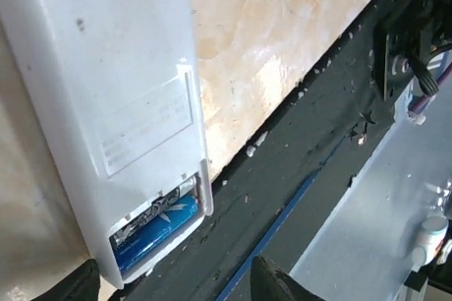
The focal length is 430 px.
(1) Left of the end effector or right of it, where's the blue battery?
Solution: left
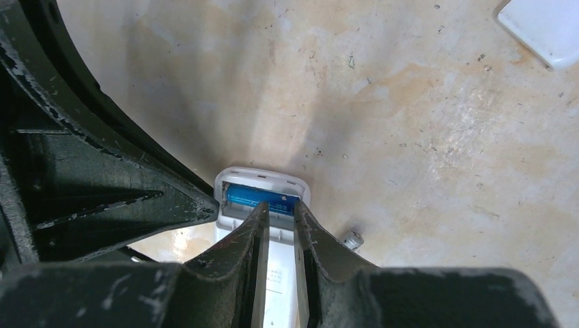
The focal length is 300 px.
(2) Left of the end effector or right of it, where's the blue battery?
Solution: left
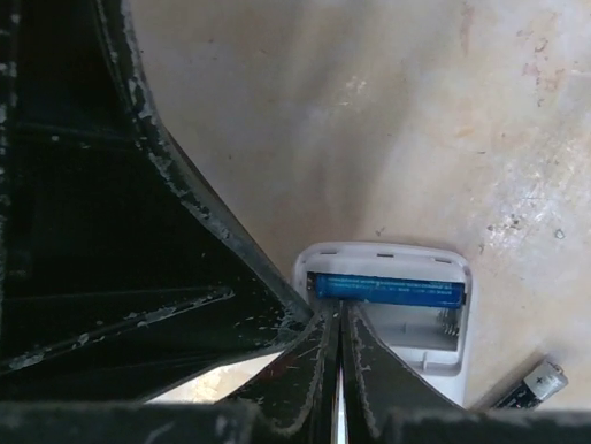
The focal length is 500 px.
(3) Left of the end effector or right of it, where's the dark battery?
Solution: right
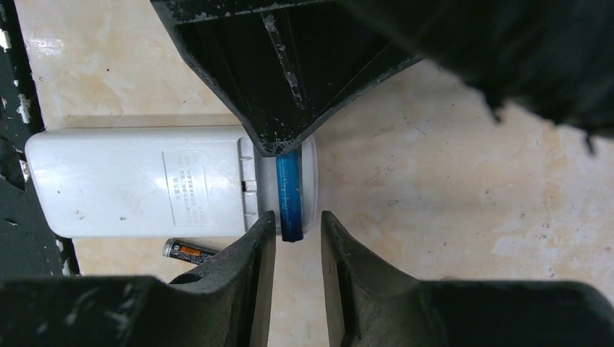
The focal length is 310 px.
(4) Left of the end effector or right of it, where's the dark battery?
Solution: left
